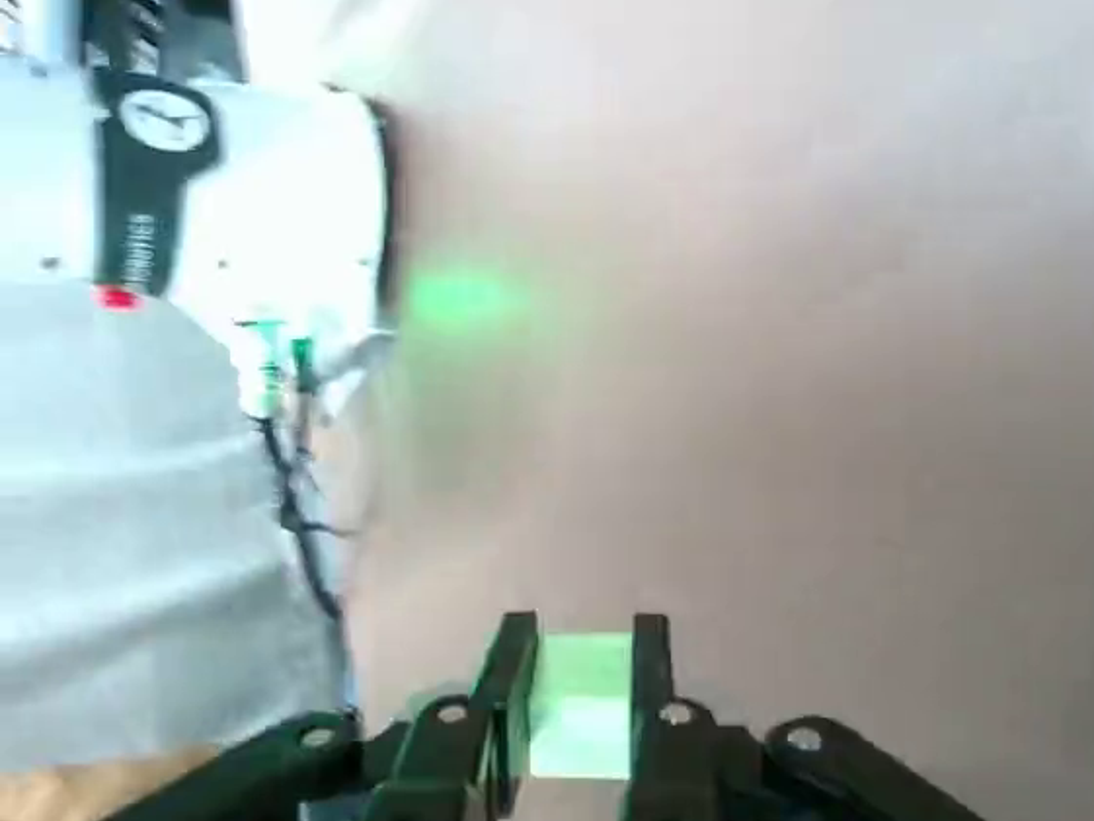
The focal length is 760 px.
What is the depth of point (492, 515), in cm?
38.2
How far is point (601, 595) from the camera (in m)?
0.311
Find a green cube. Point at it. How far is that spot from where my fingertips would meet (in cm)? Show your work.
Where the fingertips would meet: pixel (587, 654), depth: about 15.6 cm
Green cube: pixel (582, 714), depth: about 13.4 cm
Ahead = object depth - fingertip depth = 13.4 - 15.6 = -2.2 cm
Right of the fingertips: about 0.0 cm
Down from the fingertips: about 0.4 cm
Straight-line distance = sqrt(ahead^2 + right^2 + down^2) = sqrt((-2.2)^2 + 0.0^2 + 0.4^2) = 2.2 cm
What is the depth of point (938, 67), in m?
0.189
